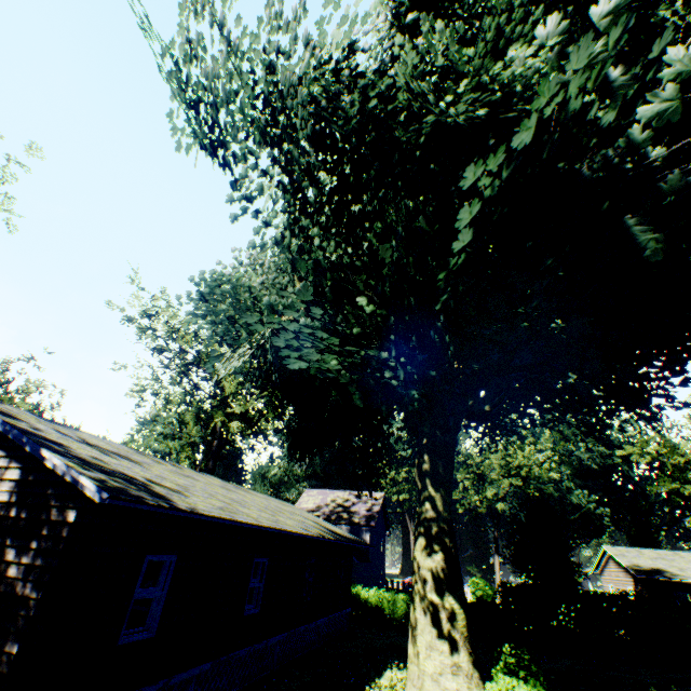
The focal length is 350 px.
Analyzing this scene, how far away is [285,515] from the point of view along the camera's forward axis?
15.7m

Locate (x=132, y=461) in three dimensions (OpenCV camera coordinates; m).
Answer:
(-6.34, 3.45, 10.27)

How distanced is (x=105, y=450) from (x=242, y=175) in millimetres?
9058

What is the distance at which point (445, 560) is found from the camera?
462 inches

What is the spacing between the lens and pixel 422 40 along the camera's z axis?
748 centimetres

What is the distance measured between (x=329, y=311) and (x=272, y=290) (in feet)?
8.78

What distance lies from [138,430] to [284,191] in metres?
32.2

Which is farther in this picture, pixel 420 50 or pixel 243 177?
pixel 243 177

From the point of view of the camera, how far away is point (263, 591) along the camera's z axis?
12.4 m

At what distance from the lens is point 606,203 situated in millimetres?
5672

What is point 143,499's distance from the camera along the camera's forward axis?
21.3 feet

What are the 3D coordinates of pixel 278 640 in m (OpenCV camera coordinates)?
(-2.55, 11.14, 13.04)

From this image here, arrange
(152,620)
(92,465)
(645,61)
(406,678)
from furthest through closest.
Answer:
(406,678) > (645,61) > (152,620) > (92,465)

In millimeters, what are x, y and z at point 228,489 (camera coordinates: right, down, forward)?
(-5120, 6300, 15102)

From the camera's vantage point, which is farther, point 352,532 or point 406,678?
point 352,532

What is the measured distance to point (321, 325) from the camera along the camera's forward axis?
11977mm

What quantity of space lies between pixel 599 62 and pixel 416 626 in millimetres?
14834

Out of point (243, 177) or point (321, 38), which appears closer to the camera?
point (321, 38)

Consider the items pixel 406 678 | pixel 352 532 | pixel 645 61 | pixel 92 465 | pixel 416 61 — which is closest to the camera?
pixel 416 61

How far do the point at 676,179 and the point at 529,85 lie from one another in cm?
270

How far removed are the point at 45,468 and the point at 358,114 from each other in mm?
10095

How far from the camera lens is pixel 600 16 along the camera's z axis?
531cm

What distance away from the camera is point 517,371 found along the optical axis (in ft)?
38.8
